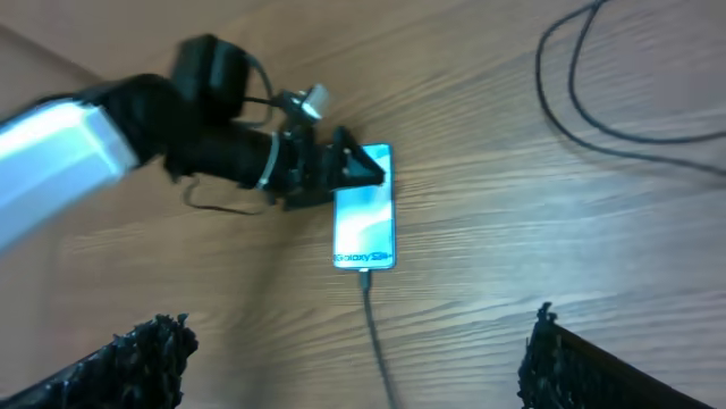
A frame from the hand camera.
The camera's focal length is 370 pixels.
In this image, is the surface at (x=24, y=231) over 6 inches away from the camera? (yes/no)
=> Yes.
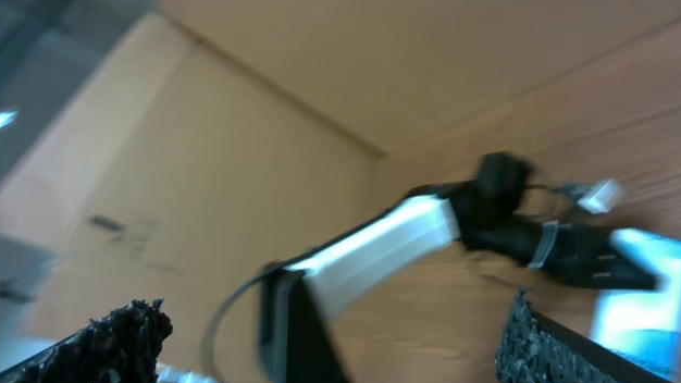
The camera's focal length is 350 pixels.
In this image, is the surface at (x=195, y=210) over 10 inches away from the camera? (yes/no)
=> Yes.
